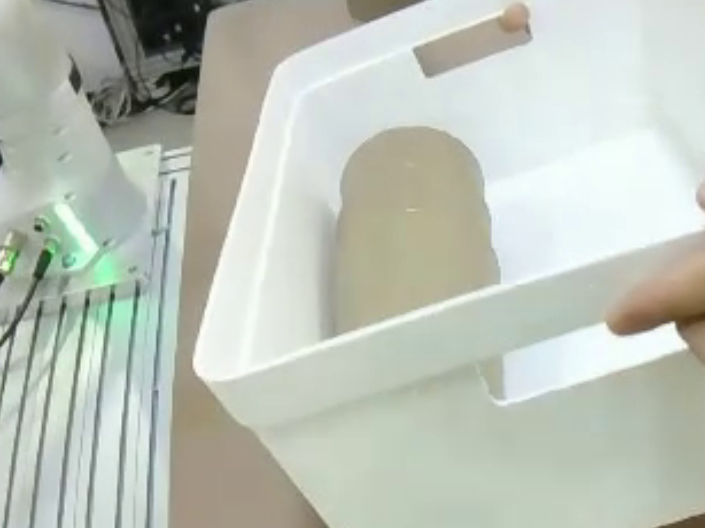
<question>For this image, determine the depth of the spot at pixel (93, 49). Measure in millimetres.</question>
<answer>2730</answer>
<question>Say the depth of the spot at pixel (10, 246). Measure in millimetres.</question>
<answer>876</answer>
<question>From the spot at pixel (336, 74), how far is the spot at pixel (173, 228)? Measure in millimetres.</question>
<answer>454</answer>
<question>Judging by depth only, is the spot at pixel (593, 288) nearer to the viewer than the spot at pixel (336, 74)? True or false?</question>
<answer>True</answer>
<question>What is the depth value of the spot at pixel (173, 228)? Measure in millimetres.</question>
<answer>946</answer>
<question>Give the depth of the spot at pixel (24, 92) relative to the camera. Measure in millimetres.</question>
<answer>771</answer>
